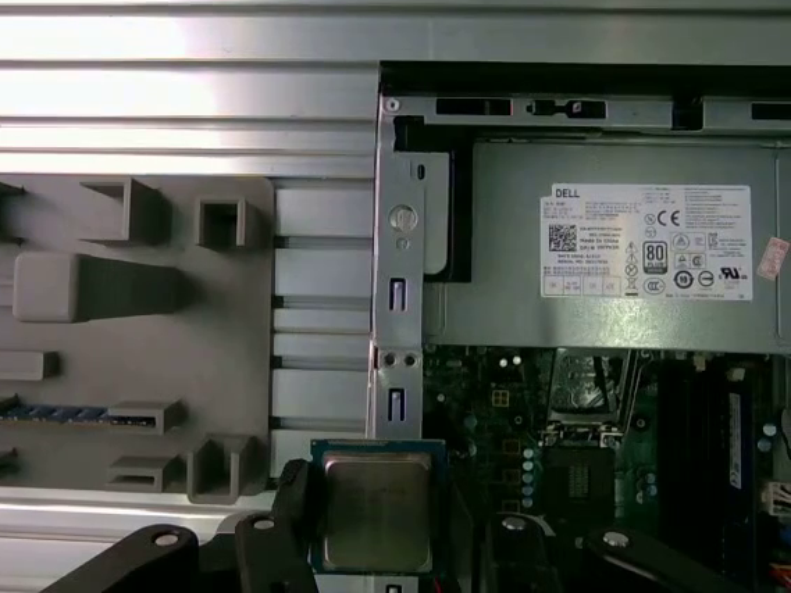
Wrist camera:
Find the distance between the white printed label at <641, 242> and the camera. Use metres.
0.20 metres.
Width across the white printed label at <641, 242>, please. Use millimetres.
42 millimetres.
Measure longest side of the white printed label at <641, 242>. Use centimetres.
8 centimetres.
